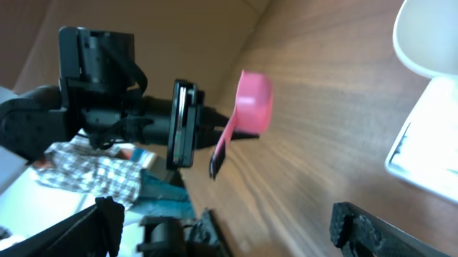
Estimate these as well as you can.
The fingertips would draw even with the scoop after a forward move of sixteen centimetres.
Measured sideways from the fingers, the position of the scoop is two centimetres to the right.
